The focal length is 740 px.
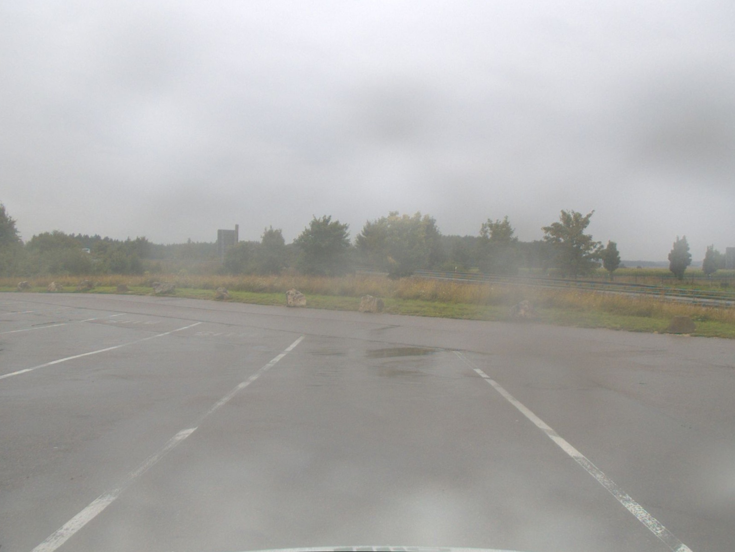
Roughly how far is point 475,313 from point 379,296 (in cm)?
650

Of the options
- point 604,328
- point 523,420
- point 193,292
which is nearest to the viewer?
point 523,420

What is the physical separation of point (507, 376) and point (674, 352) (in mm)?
5191

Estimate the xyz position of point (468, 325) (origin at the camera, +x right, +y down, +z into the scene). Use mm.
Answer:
(2931, 1374, 21515)

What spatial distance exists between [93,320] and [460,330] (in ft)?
37.2

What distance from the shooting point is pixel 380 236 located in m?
63.3

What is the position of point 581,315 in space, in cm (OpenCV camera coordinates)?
(655, 115, 2284)

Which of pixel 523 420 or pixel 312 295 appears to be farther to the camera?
pixel 312 295

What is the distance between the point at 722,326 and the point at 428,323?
8016mm

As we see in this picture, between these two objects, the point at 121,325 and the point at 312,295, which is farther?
the point at 312,295

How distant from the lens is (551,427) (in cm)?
767

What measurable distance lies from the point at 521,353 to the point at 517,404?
253 inches

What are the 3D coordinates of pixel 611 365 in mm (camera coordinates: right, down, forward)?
(4263, 1497, 13068)

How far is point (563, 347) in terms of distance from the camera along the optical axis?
16.2 metres

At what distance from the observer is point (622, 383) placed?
10.9 metres

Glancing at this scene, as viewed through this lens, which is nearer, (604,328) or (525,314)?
(604,328)

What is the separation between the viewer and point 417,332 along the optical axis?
19.8 metres

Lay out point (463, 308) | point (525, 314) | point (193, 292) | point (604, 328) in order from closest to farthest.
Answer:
point (604, 328)
point (525, 314)
point (463, 308)
point (193, 292)

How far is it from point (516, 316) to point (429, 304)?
16.8 feet

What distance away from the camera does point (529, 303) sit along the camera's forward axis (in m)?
22.8

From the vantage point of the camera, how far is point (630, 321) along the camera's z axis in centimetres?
2138

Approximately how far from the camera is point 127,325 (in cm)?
2136

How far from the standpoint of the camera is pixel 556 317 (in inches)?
900
